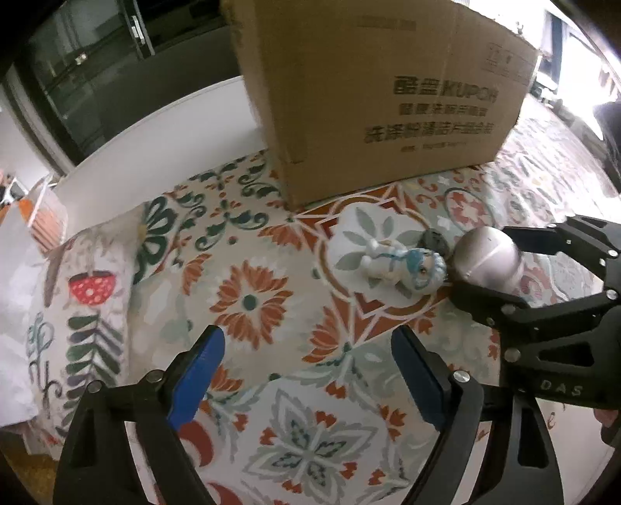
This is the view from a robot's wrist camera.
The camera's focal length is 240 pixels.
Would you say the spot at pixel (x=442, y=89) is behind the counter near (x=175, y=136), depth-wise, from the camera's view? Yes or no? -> no
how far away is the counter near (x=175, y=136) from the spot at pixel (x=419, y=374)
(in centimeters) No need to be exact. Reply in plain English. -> The distance from the spot at pixel (x=419, y=374) to the counter near (x=175, y=136) is 36cm.
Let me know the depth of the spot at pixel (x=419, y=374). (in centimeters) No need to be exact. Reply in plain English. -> The spot at pixel (x=419, y=374) sits 8cm from the camera.
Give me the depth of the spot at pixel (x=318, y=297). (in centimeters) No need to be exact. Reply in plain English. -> From the lens, the spot at pixel (x=318, y=297) is about 14cm away.
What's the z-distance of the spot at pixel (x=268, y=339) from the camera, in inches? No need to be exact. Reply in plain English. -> Relative to the camera, the spot at pixel (x=268, y=339) sits at a depth of 5in.
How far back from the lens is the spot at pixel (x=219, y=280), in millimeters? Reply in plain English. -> Looking through the camera, the spot at pixel (x=219, y=280) is about 154mm away.
